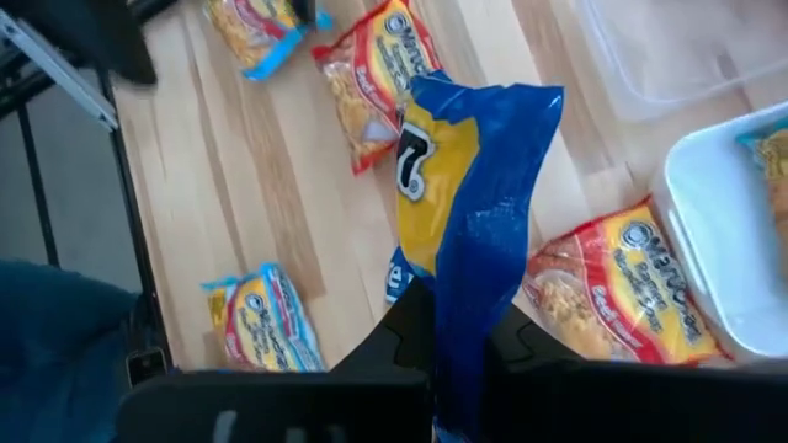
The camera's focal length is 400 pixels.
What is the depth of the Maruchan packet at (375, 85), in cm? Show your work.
Real size ≈ 10.3 cm
Edge pixels: (335, 99), (440, 64)
Size in the image = sqrt((440 - 335)^2 + (99 - 64)^2) = 111 px
Distance = focal length * real size / size in the image = 400 * 10.3 / 111 = 37.1 cm
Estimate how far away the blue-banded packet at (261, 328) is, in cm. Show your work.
Real size ≈ 9.0 cm
Edge pixels: (221, 342), (305, 313)
Size in the image = sqrt((305 - 221)^2 + (342 - 313)^2) = 89 px
Distance = focal length * real size / size in the image = 400 * 9.0 / 89 = 40.4 cm
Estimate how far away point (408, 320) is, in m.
0.076
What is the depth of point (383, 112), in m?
0.358
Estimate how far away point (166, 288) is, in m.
0.486
